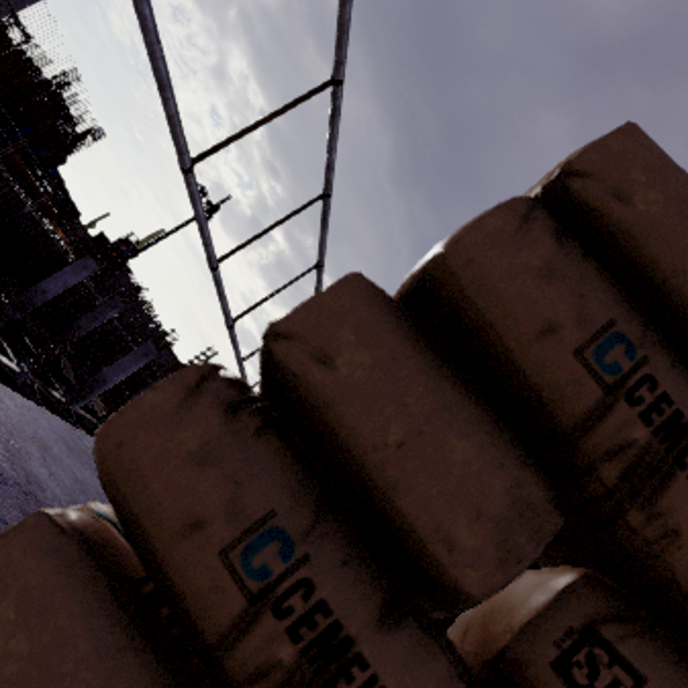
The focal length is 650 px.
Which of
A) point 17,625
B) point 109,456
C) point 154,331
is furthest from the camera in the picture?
point 154,331

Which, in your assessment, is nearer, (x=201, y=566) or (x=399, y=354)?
(x=201, y=566)

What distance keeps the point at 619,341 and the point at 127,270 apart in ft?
168

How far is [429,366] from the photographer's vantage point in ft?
2.27

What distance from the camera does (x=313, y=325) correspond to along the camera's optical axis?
714 mm

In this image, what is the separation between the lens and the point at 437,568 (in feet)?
2.07

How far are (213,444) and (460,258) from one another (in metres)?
0.33

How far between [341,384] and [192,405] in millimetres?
153

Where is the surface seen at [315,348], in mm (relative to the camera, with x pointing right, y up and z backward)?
(-30, -4, -702)

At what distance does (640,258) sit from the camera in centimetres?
75

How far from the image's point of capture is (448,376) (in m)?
0.69

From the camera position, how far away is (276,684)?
59 centimetres

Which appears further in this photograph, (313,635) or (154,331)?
(154,331)

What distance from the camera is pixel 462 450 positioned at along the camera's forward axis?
2.15ft

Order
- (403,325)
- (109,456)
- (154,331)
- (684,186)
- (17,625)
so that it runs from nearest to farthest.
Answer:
(17,625) < (109,456) < (403,325) < (684,186) < (154,331)

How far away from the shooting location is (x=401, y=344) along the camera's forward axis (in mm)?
701

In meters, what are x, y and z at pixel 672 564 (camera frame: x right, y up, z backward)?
(0.34, -0.23, -0.68)

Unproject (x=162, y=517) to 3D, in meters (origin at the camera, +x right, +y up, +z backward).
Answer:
(-0.17, -0.16, -0.63)

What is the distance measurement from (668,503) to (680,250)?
287 millimetres

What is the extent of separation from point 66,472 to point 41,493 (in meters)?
0.42

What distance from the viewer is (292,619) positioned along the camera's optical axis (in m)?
0.60

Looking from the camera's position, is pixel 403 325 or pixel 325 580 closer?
pixel 325 580

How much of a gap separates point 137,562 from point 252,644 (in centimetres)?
17
